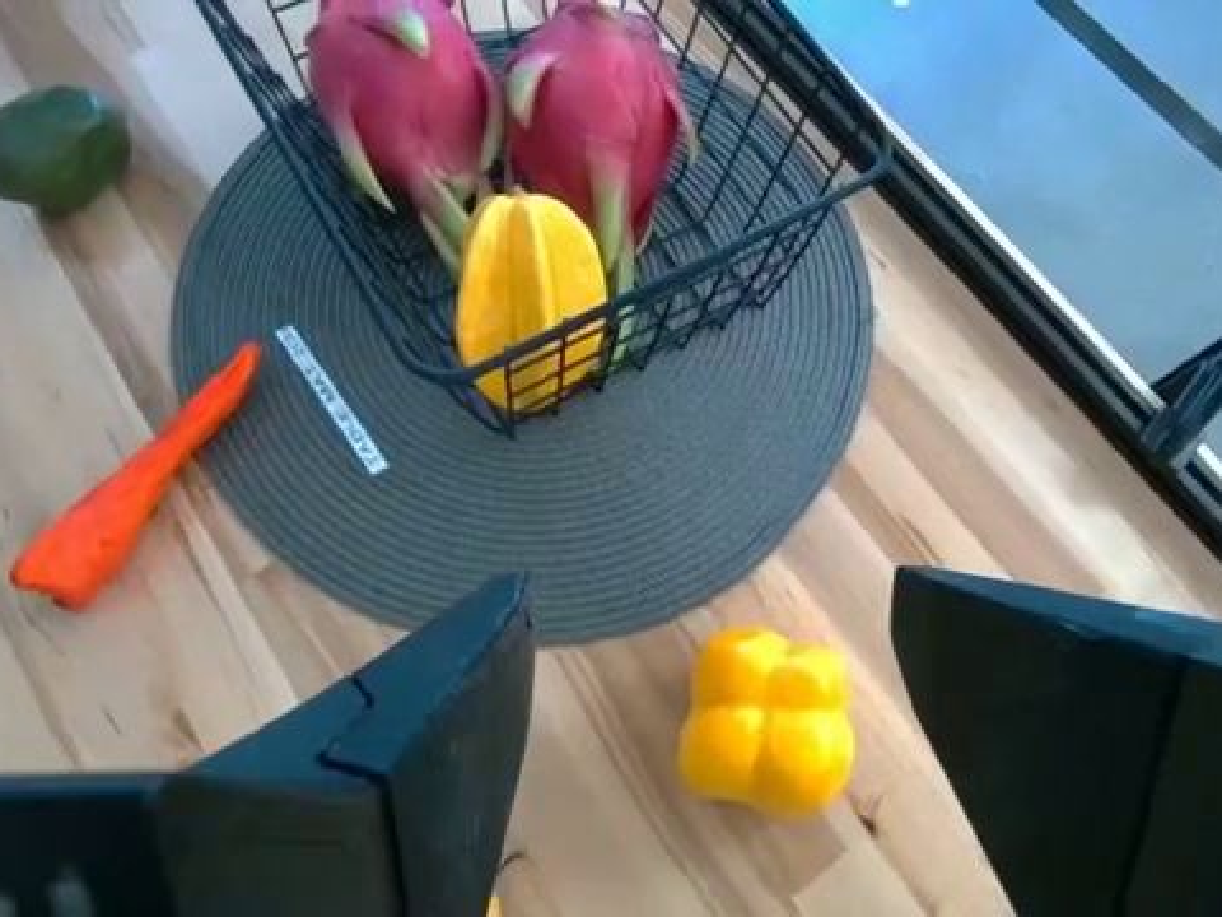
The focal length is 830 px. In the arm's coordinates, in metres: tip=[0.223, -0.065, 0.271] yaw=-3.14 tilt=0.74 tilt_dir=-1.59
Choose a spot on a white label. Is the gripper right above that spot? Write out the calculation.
White label: pixel (339, 411)
Spot straight below the gripper: (648, 732)
Offset right in the picture ≈ -0.160 m
Offset up in the picture ≈ 0.154 m
Picture right, in the arm's axes = (cos(yaw), sin(yaw)) = (cos(-3.14), sin(-3.14)) = (-1.000, -0.002)
Picture up, in the arm's axes = (-sin(yaw), cos(yaw)) = (0.002, -1.000)
Move = offset right · picture right + offset up · picture up = -0.160 · (-1.000, -0.002) + 0.154 · (0.002, -1.000) = (0.160, -0.154) m
Goal = tip + move = (0.223, -0.065) + (0.160, -0.154) = (0.383, -0.219) m
Distance to move = √(0.160² + (-0.154)²) = 0.222 m
Lined up (within 0.02 m)? 0.222 ≥ 0.02, so no
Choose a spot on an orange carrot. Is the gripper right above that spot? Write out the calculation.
Orange carrot: pixel (80, 548)
Spot straight below the gripper: (648, 732)
Offset right in the picture ≈ -0.255 m
Offset up in the picture ≈ 0.072 m
Picture right, in the arm's axes = (cos(yaw), sin(yaw)) = (cos(-3.14), sin(-3.14)) = (-1.000, -0.002)
Picture up, in the arm's axes = (-sin(yaw), cos(yaw)) = (0.002, -1.000)
Move = offset right · picture right + offset up · picture up = -0.255 · (-1.000, -0.002) + 0.072 · (0.002, -1.000) = (0.255, -0.071) m
Goal = tip + move = (0.223, -0.065) + (0.255, -0.071) = (0.478, -0.136) m
Distance to move = √(0.255² + (-0.071)²) = 0.265 m
Lined up (within 0.02 m)? 0.265 ≥ 0.02, so no
